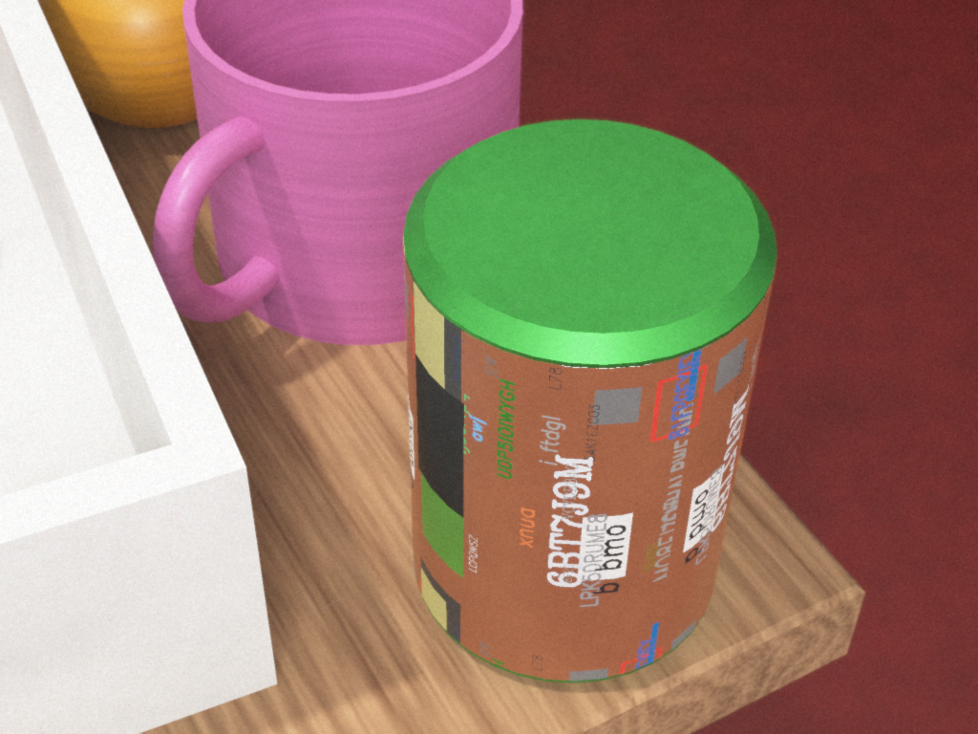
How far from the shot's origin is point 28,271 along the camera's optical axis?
0.452 m

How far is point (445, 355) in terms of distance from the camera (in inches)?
11.71

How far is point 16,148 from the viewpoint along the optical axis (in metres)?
0.494

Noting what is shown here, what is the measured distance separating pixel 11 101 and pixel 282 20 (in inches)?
3.33

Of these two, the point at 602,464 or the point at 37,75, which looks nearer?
the point at 602,464

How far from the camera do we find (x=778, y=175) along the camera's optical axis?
1.737 metres

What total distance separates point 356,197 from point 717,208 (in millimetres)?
122

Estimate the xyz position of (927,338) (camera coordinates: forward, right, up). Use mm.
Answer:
(1551, 440, 28)

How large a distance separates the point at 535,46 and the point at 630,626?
163.9cm

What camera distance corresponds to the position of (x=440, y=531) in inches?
13.31

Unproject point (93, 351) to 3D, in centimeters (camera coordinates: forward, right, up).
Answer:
(42.9, -11.0, 0.4)

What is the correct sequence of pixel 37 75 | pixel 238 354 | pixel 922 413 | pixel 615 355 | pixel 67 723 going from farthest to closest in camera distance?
pixel 922 413, pixel 238 354, pixel 37 75, pixel 67 723, pixel 615 355

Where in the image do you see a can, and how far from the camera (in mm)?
(578, 390), 286 mm

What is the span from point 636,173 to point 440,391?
60 mm

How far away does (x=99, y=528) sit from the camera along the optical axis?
0.298 metres

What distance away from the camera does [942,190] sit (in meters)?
1.722

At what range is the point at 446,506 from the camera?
32.9cm

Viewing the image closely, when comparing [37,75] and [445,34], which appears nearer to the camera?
[37,75]
